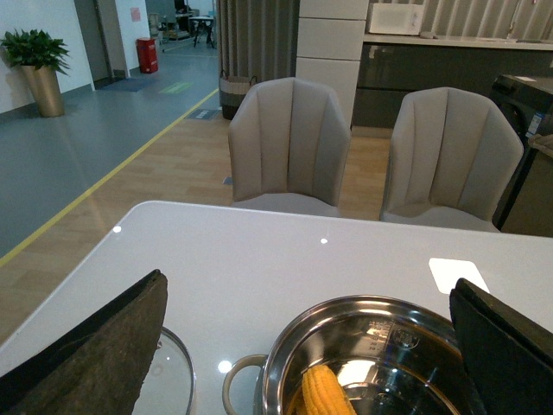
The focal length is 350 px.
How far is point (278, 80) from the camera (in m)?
1.376
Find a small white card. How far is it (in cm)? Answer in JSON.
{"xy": [448, 271], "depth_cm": 65.4}
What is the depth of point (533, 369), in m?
0.071
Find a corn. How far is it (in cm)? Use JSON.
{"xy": [325, 398], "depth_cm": 33.6}
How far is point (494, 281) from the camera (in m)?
0.634
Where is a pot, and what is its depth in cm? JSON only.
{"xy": [390, 350], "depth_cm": 38.6}
